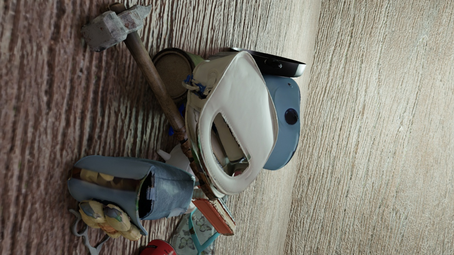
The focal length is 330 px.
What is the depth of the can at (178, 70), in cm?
55.4
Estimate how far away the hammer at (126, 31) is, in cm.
47.5
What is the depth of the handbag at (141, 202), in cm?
46.2
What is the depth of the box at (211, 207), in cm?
63.6
